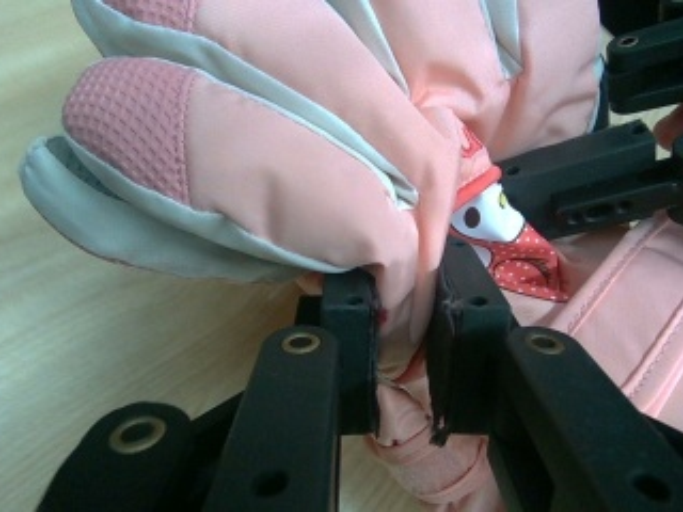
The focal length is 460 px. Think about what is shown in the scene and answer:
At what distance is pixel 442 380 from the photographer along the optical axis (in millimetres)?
79

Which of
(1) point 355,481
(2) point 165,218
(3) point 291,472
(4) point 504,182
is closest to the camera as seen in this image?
(3) point 291,472

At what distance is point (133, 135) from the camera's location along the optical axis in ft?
0.218

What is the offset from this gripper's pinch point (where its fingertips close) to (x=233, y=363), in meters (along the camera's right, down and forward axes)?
(-0.052, 0.033, 0.060)

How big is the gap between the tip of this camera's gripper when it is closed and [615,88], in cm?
9.1

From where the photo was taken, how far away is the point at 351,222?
0.254 ft

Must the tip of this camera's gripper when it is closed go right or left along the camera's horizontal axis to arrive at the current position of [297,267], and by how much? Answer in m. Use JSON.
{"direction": "left", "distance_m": 0.020}

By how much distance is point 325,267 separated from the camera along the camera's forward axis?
0.083m

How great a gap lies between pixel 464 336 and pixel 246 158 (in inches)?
1.73

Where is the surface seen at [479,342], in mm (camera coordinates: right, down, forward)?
(22, 14, 74)

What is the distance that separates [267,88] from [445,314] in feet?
0.155

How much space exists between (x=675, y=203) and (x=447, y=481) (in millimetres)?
72

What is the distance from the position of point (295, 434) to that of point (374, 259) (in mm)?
36

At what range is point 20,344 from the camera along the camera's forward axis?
155 millimetres

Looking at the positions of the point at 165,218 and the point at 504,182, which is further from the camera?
the point at 504,182

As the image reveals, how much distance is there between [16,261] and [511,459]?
172mm

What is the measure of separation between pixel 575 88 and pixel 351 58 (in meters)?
0.049

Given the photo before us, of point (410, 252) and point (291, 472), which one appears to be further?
point (410, 252)

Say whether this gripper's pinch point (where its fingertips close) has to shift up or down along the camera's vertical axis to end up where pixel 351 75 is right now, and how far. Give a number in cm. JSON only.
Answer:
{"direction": "up", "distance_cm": 3.7}

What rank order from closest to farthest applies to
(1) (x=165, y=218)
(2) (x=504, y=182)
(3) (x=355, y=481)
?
1. (1) (x=165, y=218)
2. (2) (x=504, y=182)
3. (3) (x=355, y=481)

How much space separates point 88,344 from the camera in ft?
0.529

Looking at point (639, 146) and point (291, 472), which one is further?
point (639, 146)

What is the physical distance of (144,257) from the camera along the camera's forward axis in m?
0.078

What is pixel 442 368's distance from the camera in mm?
79

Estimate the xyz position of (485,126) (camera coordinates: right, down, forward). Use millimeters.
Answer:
(29, -26, 92)

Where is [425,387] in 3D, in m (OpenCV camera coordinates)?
(0.017, 0.027, 0.095)

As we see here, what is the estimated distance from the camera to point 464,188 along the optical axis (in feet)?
0.289
